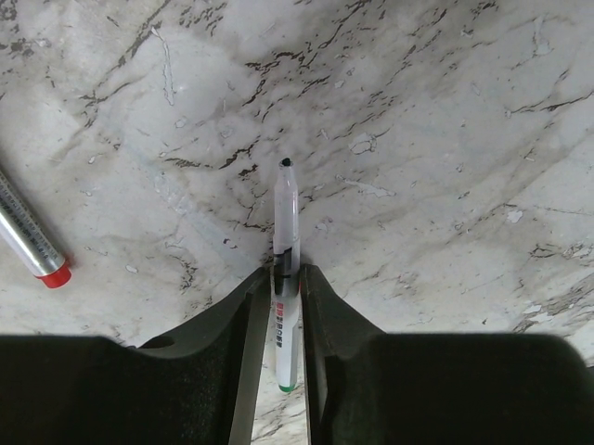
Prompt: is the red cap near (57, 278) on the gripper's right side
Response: No.

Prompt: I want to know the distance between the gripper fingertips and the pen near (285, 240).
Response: Approximately 0.019 meters.

